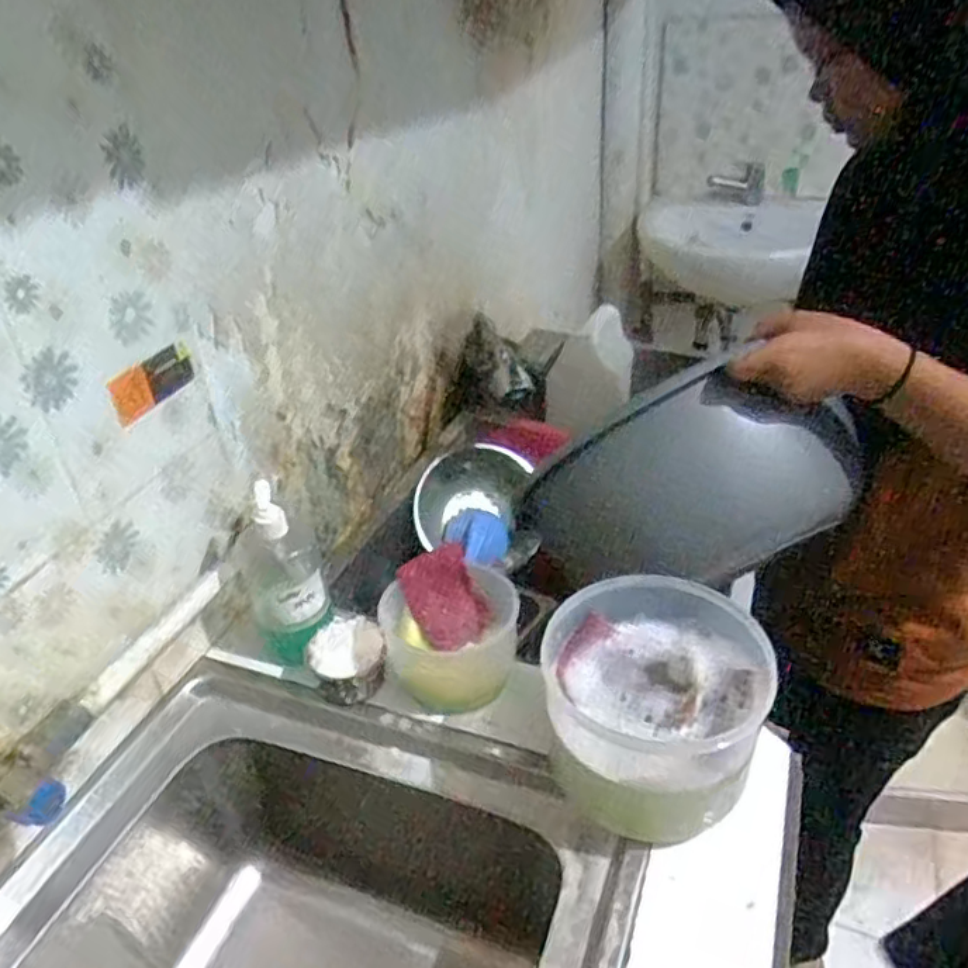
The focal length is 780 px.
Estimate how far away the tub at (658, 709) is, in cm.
59.6
